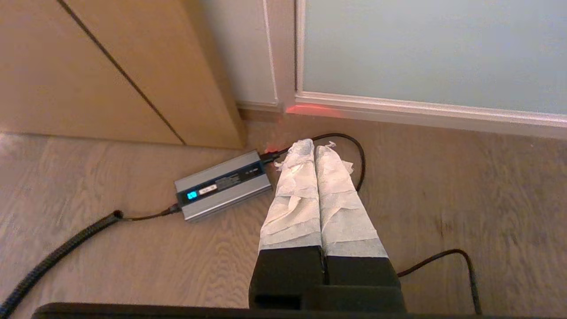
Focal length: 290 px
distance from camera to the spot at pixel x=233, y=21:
21 in.
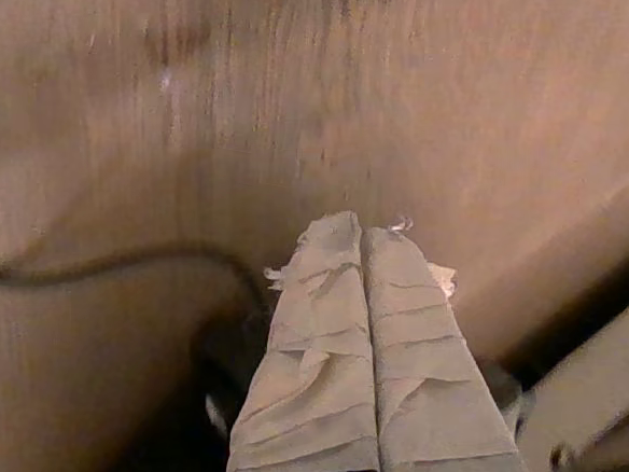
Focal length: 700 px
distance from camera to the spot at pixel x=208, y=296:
27 in.
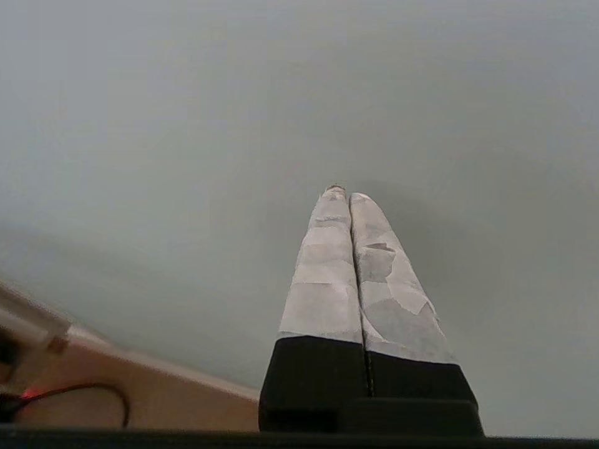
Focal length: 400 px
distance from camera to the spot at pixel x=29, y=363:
39 in.
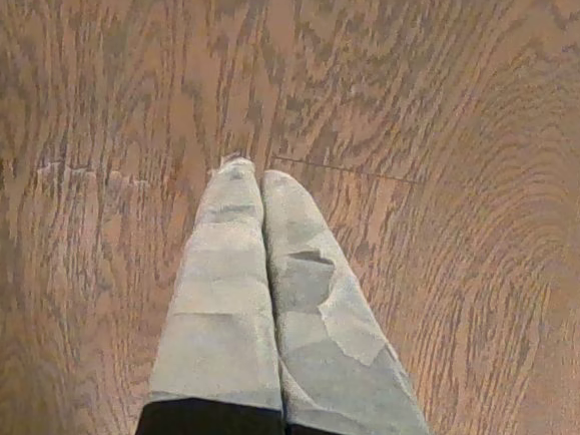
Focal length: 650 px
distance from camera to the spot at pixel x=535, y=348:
25 in.
